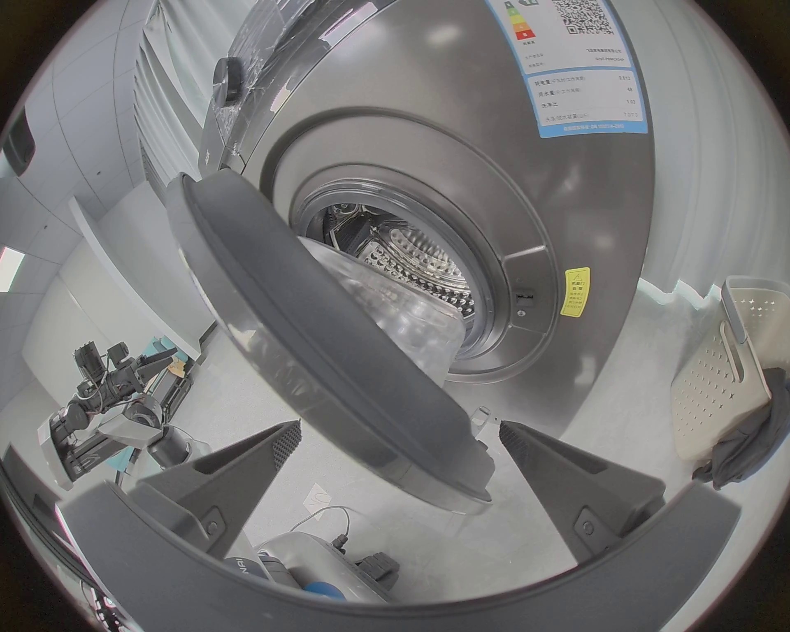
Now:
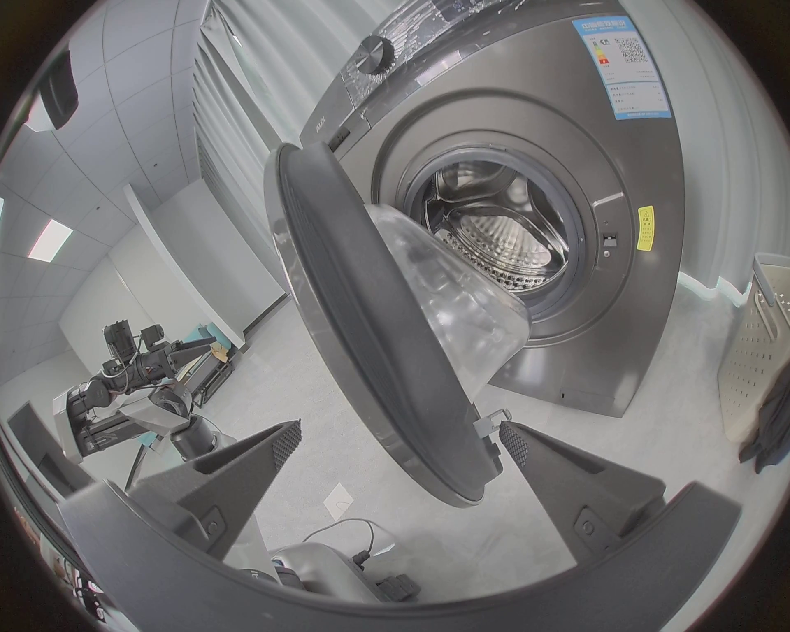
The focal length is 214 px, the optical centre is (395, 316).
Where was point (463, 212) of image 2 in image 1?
[391, 225]
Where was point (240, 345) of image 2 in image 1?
[196, 356]
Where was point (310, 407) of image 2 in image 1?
[265, 424]
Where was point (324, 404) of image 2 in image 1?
[278, 419]
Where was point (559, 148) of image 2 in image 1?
[454, 187]
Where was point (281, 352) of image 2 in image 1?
[236, 362]
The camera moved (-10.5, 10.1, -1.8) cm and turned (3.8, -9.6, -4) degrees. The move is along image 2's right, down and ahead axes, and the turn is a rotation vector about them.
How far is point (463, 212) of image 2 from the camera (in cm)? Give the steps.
Match in image 1: (391, 225)
Lens distortion: too large to triangulate
Depth by eye ≈ 59.9 cm
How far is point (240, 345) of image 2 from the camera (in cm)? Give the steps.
Match in image 1: (196, 356)
Lens distortion: too large to triangulate
Depth by eye ≈ 224.4 cm
